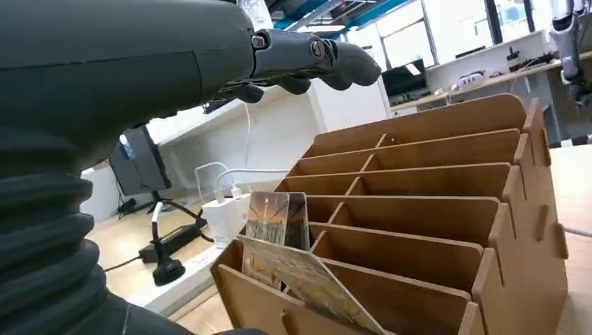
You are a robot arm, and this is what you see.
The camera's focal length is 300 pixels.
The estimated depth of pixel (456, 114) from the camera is twenty-one centimetres.
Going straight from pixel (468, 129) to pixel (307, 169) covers fourteen centimetres.
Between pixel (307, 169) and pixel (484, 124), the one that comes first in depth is pixel (484, 124).
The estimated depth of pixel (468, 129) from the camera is twenty-one centimetres.
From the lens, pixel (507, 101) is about nineteen centimetres away.
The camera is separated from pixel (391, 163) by twenty-three centimetres.
